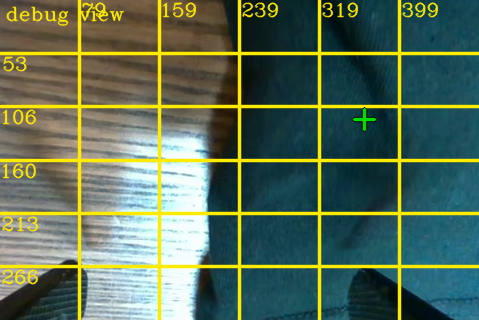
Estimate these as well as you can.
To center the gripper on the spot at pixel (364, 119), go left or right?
Right.
